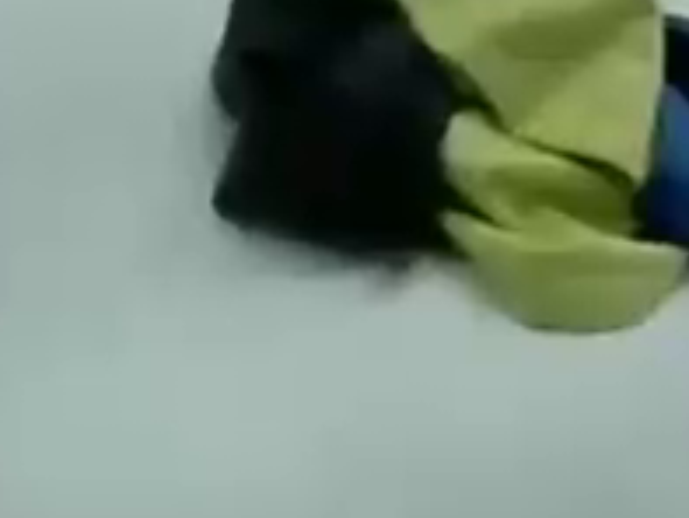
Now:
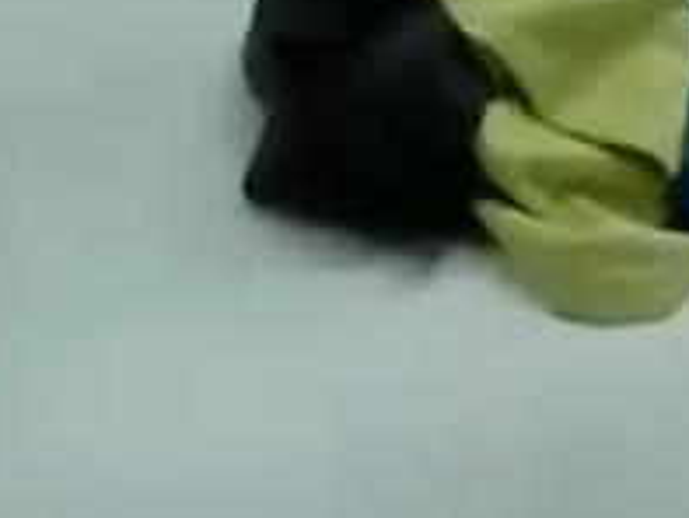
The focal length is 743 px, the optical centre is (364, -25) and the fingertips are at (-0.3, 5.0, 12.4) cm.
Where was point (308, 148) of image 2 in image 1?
[276, 162]
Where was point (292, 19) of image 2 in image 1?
[262, 35]
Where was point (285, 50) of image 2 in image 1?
[254, 66]
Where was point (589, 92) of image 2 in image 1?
[555, 104]
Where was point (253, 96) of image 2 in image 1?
[223, 111]
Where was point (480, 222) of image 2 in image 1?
[447, 233]
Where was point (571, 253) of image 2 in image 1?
[539, 263]
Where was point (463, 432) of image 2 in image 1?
[432, 440]
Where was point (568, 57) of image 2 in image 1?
[535, 69]
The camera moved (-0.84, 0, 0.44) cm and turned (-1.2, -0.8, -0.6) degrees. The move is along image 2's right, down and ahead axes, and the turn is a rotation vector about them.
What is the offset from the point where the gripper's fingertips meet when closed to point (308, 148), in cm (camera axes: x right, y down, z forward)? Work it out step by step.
Same point in image 1: (276, 162)
Lens distortion: small
Corrected for the turn = (276, 162) rotated by (1.2, 0.8, 0.6) degrees = (285, 144)
Disparity in x = 285 - 308 = -23 px
Pixels from centre = 285 - 364 = -79 px
Depth = (focal length × move right - pixels from centre × move ahead) / disparity = (743 × (-0.84) - (-79) × 0.44) / (-23) = (-624.12 - (-34.76)) / (-23) = -589.36 / (-23) = 25.6 cm
Right of the camera ≈ -2.0 cm
Down from the camera ≈ 6.1 cm
Offset = (right, down, depth) - fingertips = (-2.0, 6.1, 25.6) - (-0.3, 5.0, 12.4) = (-1.7, 1.1, 13.2) cm
If I closed now, would that point be between the fingertips? no
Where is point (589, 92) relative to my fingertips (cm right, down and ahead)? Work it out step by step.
Same point in image 1: (555, 104)
Lens distortion: too large to triangulate
Depth by eye ≈ 27.2 cm
Right of the camera ≈ 8.6 cm
Down from the camera ≈ 4.5 cm
Offset = (right, down, depth) - fingertips = (8.6, 4.5, 27.2) - (-0.3, 5.0, 12.4) = (8.9, -0.5, 14.8) cm
If I closed now, would that point be between the fingertips? no
